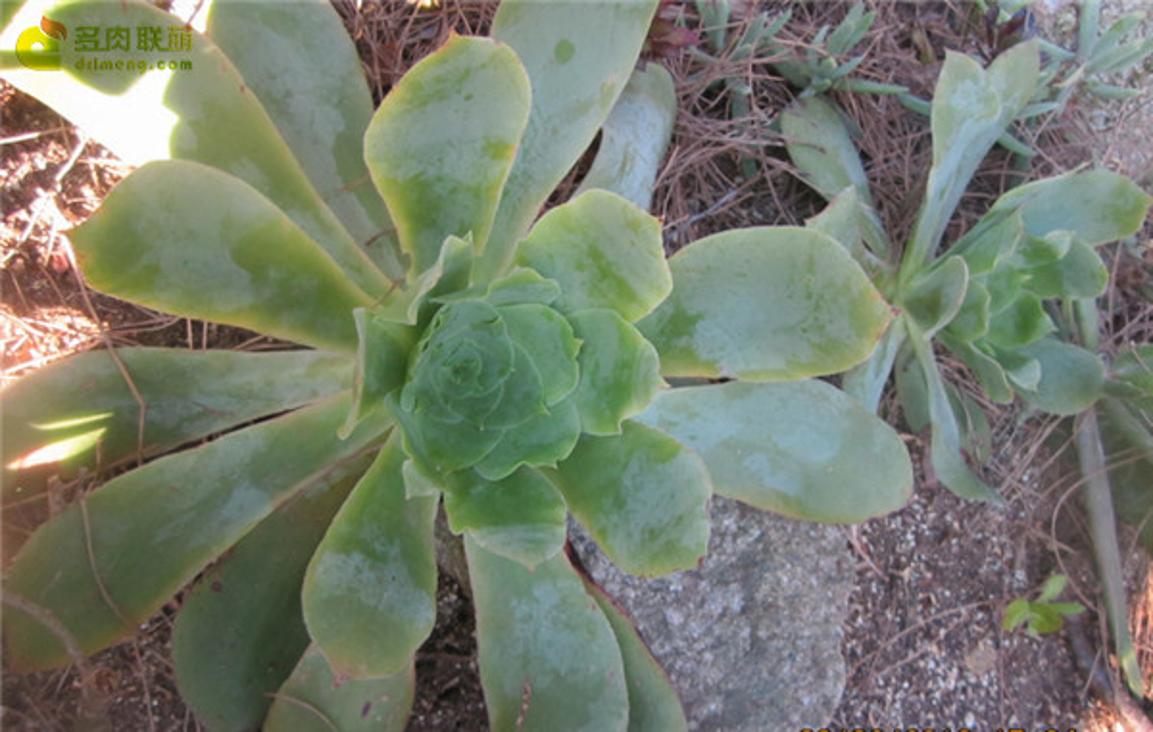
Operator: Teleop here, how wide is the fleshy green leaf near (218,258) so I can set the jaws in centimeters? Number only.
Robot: 5.5
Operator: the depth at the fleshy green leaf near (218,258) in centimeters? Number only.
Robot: 44.4
